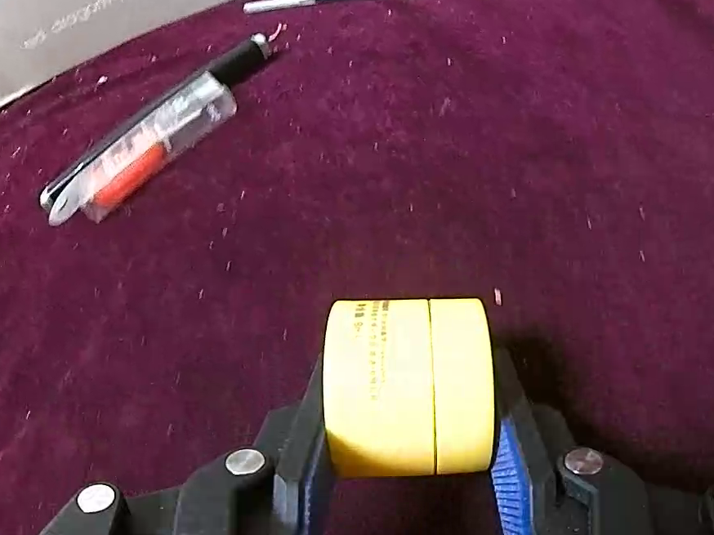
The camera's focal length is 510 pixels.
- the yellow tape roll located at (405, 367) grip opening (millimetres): 32
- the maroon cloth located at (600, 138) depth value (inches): 6.7
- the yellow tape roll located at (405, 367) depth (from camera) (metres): 0.093
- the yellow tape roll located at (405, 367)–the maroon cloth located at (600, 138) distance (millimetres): 120
